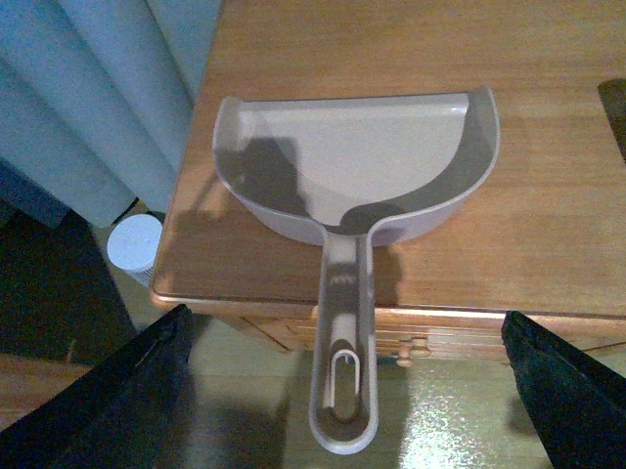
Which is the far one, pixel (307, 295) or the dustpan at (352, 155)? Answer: the dustpan at (352, 155)
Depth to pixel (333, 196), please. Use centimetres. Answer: about 32.3 centimeters
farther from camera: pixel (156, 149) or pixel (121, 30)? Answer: pixel (156, 149)
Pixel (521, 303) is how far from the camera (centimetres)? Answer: about 26.9 centimeters
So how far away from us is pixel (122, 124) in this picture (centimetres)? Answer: about 57.9 centimeters
